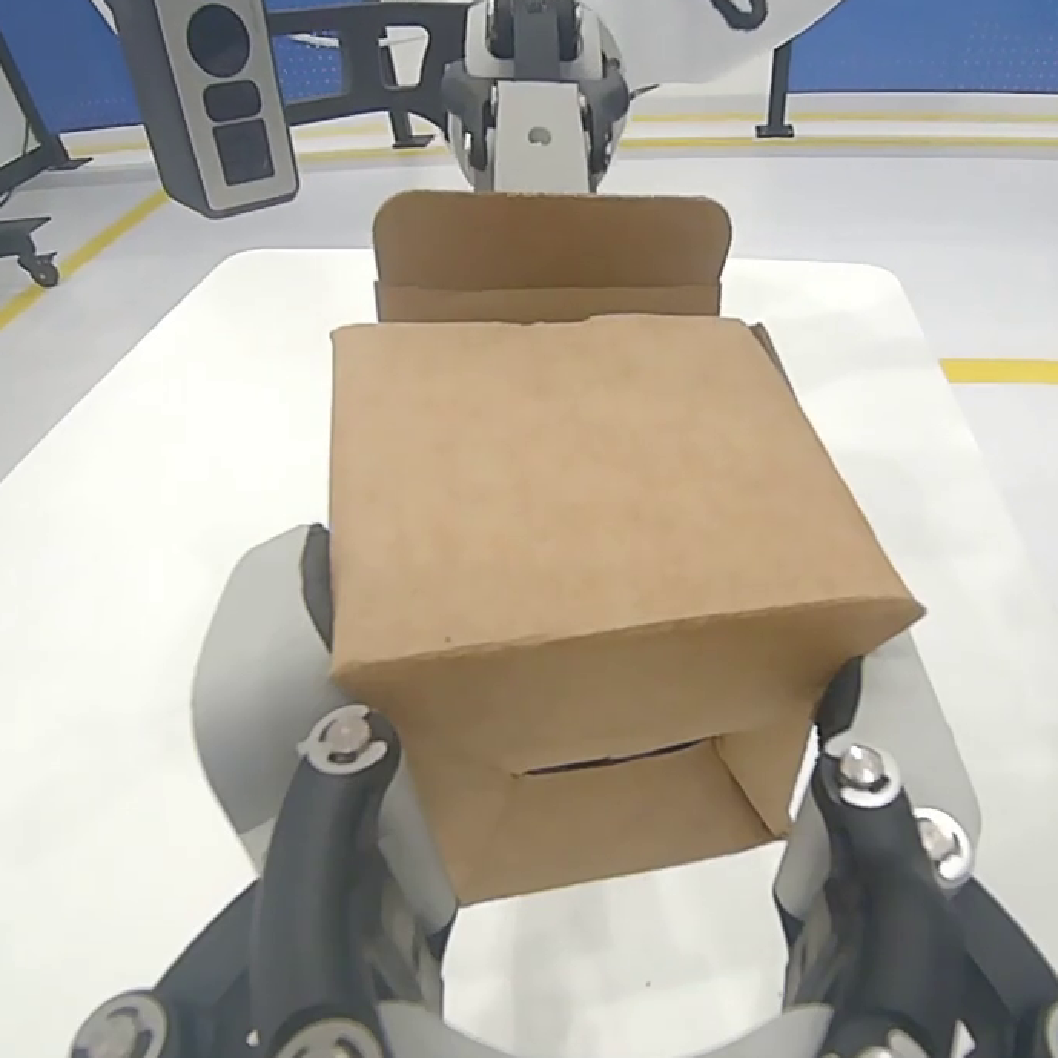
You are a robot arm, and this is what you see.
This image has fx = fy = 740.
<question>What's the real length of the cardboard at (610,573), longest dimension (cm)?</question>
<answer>14.9</answer>
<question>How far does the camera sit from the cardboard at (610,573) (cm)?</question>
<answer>9.8</answer>
